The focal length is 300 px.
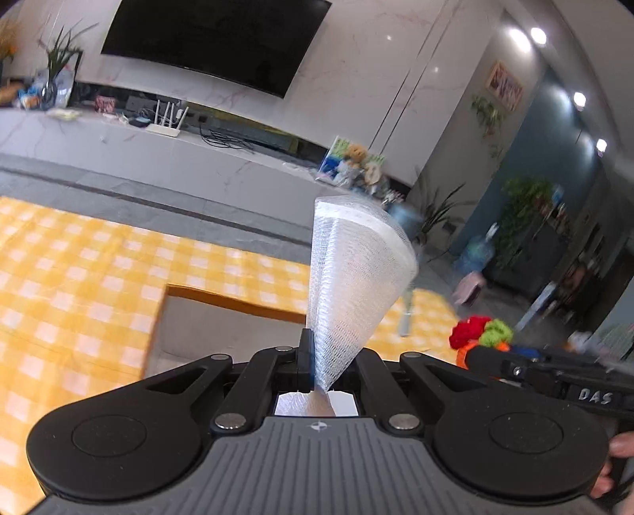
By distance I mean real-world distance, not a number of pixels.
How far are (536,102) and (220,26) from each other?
102.69 inches

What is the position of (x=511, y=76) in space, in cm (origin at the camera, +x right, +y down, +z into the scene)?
(159.4, -155.2, 169.3)

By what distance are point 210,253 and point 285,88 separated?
4.401 ft

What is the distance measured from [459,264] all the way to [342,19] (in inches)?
89.23

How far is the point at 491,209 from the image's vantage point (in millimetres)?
2417

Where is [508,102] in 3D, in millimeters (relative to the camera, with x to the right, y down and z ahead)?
(1584, -1352, 1838)

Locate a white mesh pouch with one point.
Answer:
[353,285]

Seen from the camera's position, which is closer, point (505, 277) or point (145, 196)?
point (145, 196)

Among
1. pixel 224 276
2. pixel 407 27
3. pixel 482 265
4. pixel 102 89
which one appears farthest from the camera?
pixel 482 265

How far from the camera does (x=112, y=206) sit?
1.135 meters

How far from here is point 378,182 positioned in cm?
196.9

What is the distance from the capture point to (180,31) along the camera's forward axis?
1.090 metres

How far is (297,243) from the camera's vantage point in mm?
1621

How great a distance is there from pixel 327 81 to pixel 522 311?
2839mm

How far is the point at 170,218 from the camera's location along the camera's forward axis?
1268 millimetres

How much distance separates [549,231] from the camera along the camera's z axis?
2389 mm

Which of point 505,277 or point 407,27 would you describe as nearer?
point 407,27

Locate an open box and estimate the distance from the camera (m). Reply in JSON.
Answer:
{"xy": [222, 321], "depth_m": 0.289}

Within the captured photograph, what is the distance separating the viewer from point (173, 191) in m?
1.490
